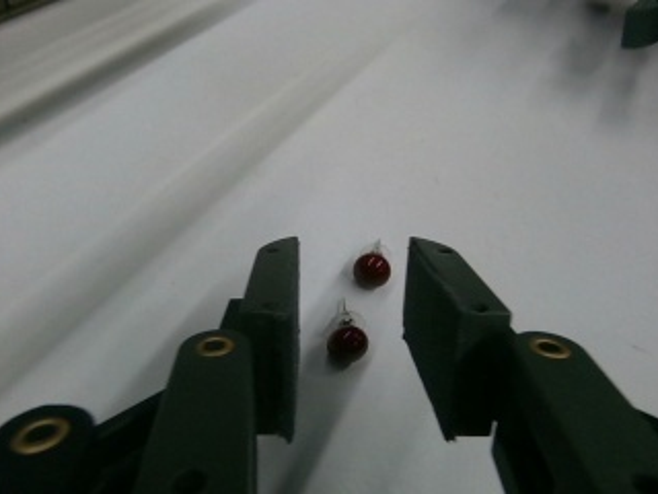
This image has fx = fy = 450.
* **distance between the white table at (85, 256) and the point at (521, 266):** 145 mm.
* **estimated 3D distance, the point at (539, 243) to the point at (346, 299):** 82 mm.
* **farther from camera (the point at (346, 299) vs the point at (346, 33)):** The point at (346, 33).
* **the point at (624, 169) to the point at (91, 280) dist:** 223 mm.
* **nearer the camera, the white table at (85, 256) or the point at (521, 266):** The white table at (85, 256).
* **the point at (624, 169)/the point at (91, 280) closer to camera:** The point at (91, 280).
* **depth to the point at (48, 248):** 128 mm.
